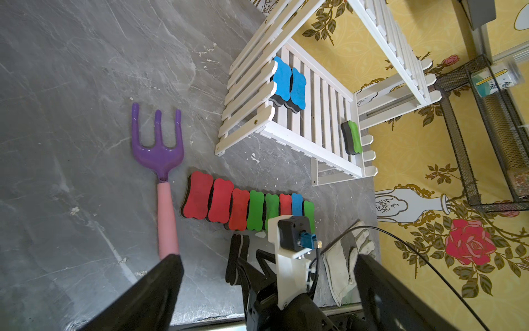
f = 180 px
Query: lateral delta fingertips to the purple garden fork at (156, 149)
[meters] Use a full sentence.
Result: The horizontal offset in the image from the tool tip to the purple garden fork at (156, 149) is 0.172 meters left.
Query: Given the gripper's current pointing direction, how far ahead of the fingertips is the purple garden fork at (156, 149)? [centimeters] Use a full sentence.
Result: Counting only the direction the gripper points, the purple garden fork at (156, 149) is ahead of the jaw tips by 20.5 centimeters.
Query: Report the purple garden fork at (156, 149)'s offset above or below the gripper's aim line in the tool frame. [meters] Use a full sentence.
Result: The up/down offset of the purple garden fork at (156, 149) from the tool axis, in the gripper frame, is 0.029 meters down.
